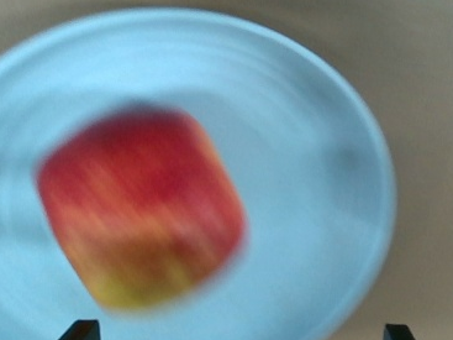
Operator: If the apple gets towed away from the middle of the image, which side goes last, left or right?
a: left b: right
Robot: b: right
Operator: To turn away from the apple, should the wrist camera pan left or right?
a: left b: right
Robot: b: right
